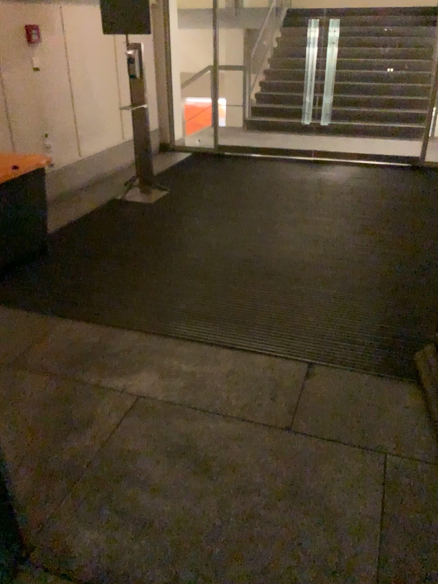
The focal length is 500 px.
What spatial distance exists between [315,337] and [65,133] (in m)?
3.38

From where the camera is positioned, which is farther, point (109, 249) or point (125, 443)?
point (109, 249)

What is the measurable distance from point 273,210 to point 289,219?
27 centimetres

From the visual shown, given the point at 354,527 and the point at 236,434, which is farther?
the point at 236,434

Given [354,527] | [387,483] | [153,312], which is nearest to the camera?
[354,527]

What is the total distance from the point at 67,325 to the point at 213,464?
128cm

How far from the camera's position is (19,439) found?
1.96 m

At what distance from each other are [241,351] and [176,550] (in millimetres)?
1104

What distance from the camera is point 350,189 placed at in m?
4.97

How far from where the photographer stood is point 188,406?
6.98ft

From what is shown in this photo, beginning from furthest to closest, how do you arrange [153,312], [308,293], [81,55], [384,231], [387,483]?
1. [81,55]
2. [384,231]
3. [308,293]
4. [153,312]
5. [387,483]

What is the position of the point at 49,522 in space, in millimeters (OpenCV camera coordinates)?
(-555, 755, 1633)

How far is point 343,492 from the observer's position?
173 centimetres

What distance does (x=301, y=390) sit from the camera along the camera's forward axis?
2.22 metres

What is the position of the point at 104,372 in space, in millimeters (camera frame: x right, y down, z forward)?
(-539, 378, 2346)

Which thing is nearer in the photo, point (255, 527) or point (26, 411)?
point (255, 527)

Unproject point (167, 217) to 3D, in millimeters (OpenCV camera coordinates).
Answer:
(-448, -649, 4290)

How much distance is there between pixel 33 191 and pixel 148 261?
0.88 m

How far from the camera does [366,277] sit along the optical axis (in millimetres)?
3238

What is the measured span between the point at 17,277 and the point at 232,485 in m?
2.19

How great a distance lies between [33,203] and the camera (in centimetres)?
323

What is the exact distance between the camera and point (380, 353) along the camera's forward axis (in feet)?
8.11

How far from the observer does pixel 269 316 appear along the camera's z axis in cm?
280
